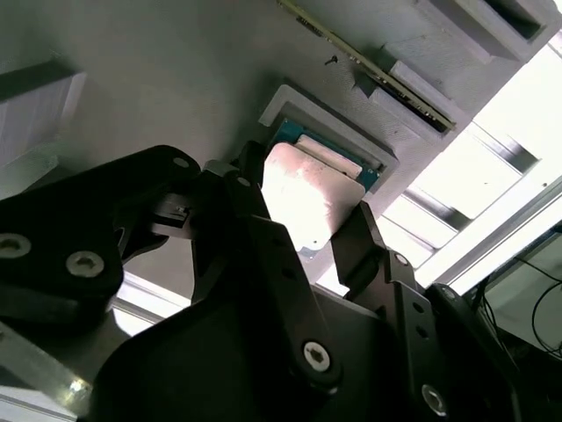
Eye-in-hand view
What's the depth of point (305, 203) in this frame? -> 14.5 centimeters
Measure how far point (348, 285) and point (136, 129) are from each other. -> 10.9 centimeters
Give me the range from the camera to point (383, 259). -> 12.1 centimeters
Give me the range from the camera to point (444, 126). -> 12.2 centimeters
